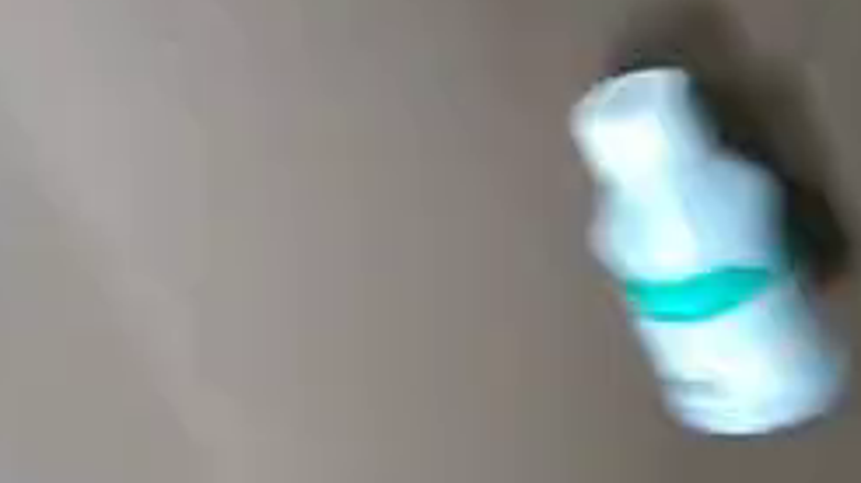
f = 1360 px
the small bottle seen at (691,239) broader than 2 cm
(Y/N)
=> Y
